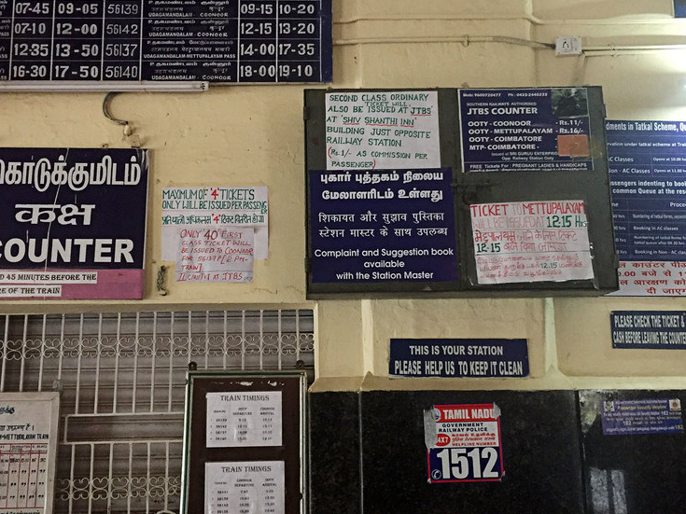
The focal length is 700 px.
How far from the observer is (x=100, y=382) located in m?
3.77

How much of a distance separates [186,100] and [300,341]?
142 centimetres

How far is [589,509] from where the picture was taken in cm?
333

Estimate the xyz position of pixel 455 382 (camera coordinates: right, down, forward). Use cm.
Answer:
(54, 60, 341)

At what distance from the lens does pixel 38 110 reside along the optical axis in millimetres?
3626

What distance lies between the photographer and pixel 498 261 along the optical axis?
10.9ft

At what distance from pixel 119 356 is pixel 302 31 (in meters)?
2.01

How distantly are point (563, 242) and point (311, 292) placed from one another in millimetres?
1207

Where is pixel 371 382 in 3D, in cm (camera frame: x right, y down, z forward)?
(13, 60, 338)

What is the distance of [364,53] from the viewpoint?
369cm

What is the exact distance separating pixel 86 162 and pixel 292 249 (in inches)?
45.2

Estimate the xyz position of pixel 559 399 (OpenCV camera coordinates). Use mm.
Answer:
(1024, 675, 3375)

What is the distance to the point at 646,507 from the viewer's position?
3321mm

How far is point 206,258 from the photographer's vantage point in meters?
3.52

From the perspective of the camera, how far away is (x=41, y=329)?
381 cm

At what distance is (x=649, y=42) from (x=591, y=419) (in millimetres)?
2012

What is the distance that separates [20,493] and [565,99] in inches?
133

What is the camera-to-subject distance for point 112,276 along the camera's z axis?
136 inches
